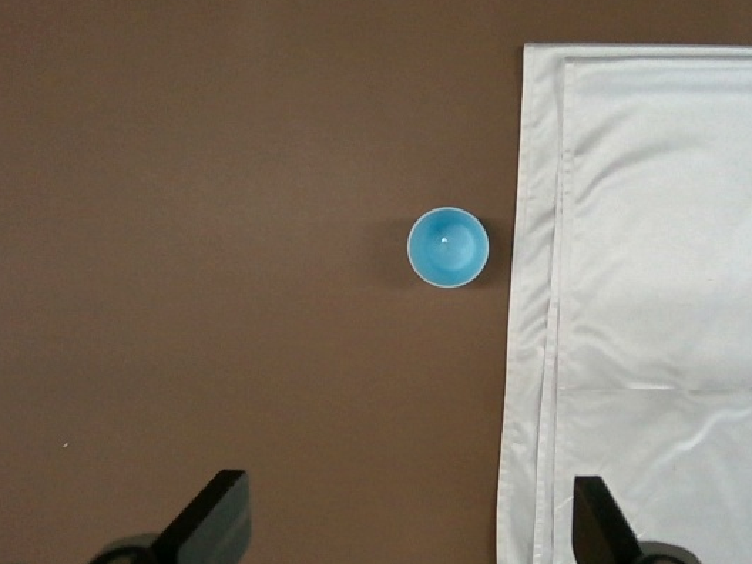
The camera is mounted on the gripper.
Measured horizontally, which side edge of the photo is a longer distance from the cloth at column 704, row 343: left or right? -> Left
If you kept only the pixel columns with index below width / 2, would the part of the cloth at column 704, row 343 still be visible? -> No
